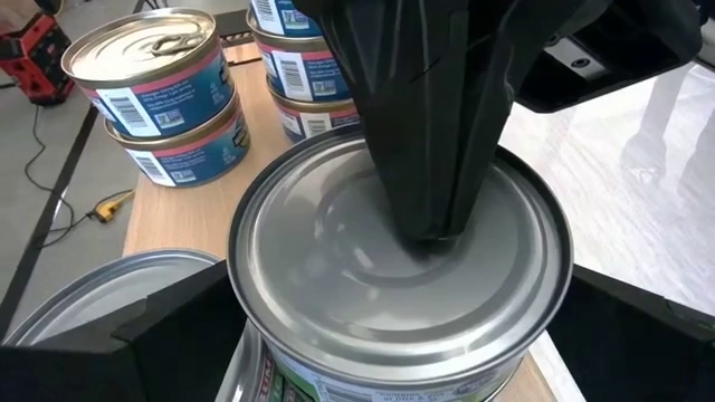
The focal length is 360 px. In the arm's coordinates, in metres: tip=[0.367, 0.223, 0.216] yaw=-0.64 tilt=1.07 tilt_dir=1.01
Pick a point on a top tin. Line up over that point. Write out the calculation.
Top tin: pixel (145, 46)
Going straight down, the gripper lands at: (394, 268)
Offset right in the image: about -0.131 m
Offset up in the image: about 0.144 m
Image right, in the arm's axes = (cos(yaw), sin(yaw)) = (cos(-0.64), sin(-0.64)) = (0.802, -0.597)
Image up, in the arm's axes = (-sin(yaw), cos(yaw)) = (0.597, 0.802)
Move = offset right * image right + offset up * image up = -0.131 * (0.802, -0.597) + 0.144 * (0.597, 0.802) = (-0.019, 0.194) m
Target = tip + move = (0.367, 0.223) + (-0.019, 0.194) = (0.348, 0.417) m
Length of the move = sqrt((-0.019)^2 + 0.194^2) = 0.195 m
Lined up before the move (within 0.02 m)? 0.195 >= 0.02, so no
